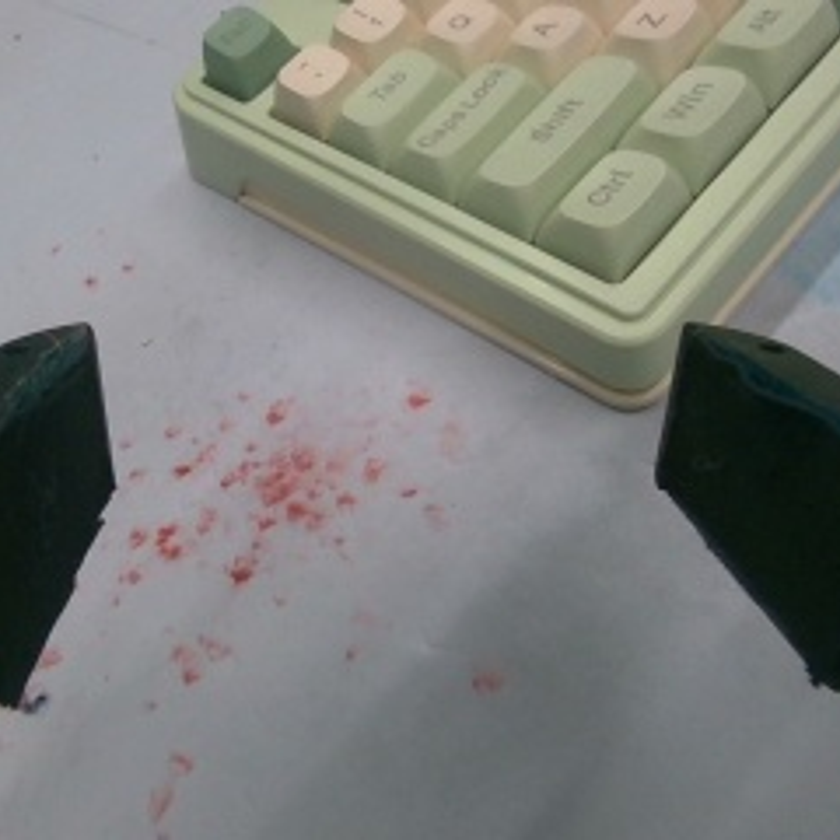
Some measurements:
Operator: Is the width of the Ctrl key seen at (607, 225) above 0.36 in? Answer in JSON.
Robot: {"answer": true}
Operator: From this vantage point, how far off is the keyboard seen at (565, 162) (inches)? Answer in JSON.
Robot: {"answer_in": 5.4}
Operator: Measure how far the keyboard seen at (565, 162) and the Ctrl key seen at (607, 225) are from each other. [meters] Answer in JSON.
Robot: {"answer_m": 0.018}
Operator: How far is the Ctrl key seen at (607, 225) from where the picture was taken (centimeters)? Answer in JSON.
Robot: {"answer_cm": 12.8}
